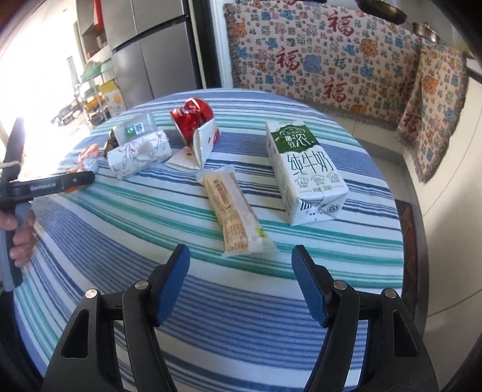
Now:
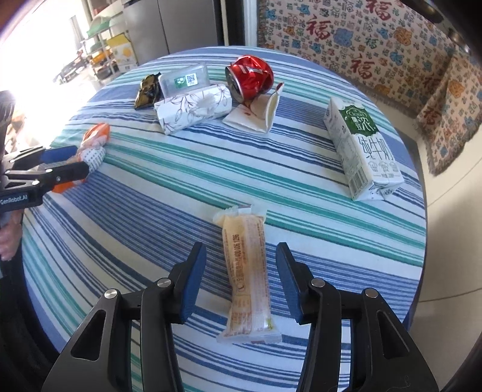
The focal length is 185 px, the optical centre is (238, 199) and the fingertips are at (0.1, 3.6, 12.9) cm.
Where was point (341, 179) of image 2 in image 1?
[275, 205]
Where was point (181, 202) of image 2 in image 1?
[126, 239]
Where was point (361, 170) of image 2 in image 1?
[288, 190]
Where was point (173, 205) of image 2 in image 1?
[122, 242]
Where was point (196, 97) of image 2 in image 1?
[137, 144]
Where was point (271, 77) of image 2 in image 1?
[207, 116]
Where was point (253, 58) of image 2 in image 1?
[194, 100]
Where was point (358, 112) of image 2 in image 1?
[294, 130]
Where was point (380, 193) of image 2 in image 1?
[324, 212]
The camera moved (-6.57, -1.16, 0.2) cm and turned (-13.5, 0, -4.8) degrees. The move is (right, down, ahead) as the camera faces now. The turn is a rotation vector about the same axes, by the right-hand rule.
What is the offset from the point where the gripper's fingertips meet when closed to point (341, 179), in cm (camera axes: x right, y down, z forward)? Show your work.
Match in image 1: (275, 205)
Lens distortion: too large to triangulate
Estimated depth: about 16.3 cm
Right of the camera: about 10.2 cm
Down from the camera: about -1.9 cm
Offset = (right, down, depth) - fingertips = (10.2, -1.9, 16.3) - (0.1, 3.6, 12.9) = (10.1, -5.5, 3.4) cm
Between the fingers? no
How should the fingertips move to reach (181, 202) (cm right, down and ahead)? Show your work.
Match in image 1: (126, 239)
Lens distortion: too large to triangulate
Estimated depth: about 15.7 cm
Right of the camera: about -5.0 cm
Down from the camera: about 0.3 cm
Offset = (right, down, depth) - fingertips = (-5.0, 0.3, 15.7) - (0.1, 3.6, 12.9) = (-5.1, -3.3, 2.8) cm
Between the fingers? no
